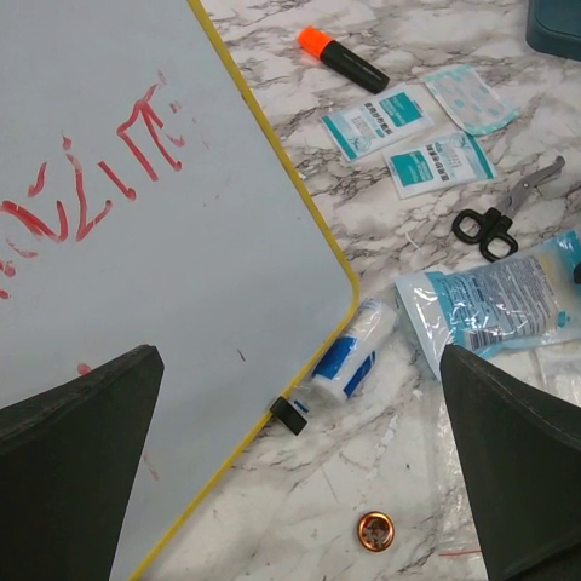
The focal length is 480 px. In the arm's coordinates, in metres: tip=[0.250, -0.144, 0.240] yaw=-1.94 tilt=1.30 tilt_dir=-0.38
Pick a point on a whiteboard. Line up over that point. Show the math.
Whiteboard: pixel (120, 202)
Going straight down, the gripper lands at: (294, 446)
Gap right in the picture ≈ -0.090 m
Gap up in the picture ≈ 0.095 m
Picture right, in the arm's axes = (cos(yaw), sin(yaw)) = (cos(-1.94), sin(-1.94)) = (-0.361, -0.933)
Picture up, in the arm's axes = (-sin(yaw), cos(yaw)) = (0.933, -0.361)
Move = gap right × picture right + gap up × picture up = -0.090 × (-0.361, -0.933) + 0.095 × (0.933, -0.361) = (0.121, 0.050) m
Goal = tip + move = (0.250, -0.144) + (0.121, 0.050) = (0.371, -0.094) m
Length of the move = √(0.121² + 0.050²) = 0.131 m
Already lined up (within 0.02 m)? 0.131 ≥ 0.02, so no
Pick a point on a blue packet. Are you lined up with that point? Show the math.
Blue packet: pixel (521, 301)
Going straight down, the gripper lands at: (294, 446)
Gap right in the picture ≈ 0.182 m
Gap up in the picture ≈ 0.112 m
Picture right, in the arm's axes = (cos(yaw), sin(yaw)) = (cos(-1.94), sin(-1.94)) = (-0.361, -0.933)
Picture up, in the arm's axes = (-sin(yaw), cos(yaw)) = (0.933, -0.361)
Move = gap right × picture right + gap up × picture up = 0.182 × (-0.361, -0.933) + 0.112 × (0.933, -0.361) = (0.039, -0.210) m
Goal = tip + move = (0.250, -0.144) + (0.039, -0.210) = (0.289, -0.354) m
Length of the move = √(0.039² + (-0.210)²) = 0.214 m
Lined up (within 0.02 m)? 0.214 ≥ 0.02, so no
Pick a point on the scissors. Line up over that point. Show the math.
Scissors: pixel (492, 224)
Going straight down, the gripper lands at: (294, 446)
Gap right in the picture ≈ 0.174 m
Gap up in the picture ≈ 0.194 m
Picture right, in the arm's axes = (cos(yaw), sin(yaw)) = (cos(-1.94), sin(-1.94)) = (-0.361, -0.933)
Picture up, in the arm's axes = (-sin(yaw), cos(yaw)) = (0.933, -0.361)
Move = gap right × picture right + gap up × picture up = 0.174 × (-0.361, -0.933) + 0.194 × (0.933, -0.361) = (0.118, -0.232) m
Goal = tip + move = (0.250, -0.144) + (0.118, -0.232) = (0.368, -0.376) m
Length of the move = √(0.118² + (-0.232)²) = 0.260 m
Already lined up (within 0.02 m)? 0.260 ≥ 0.02, so no
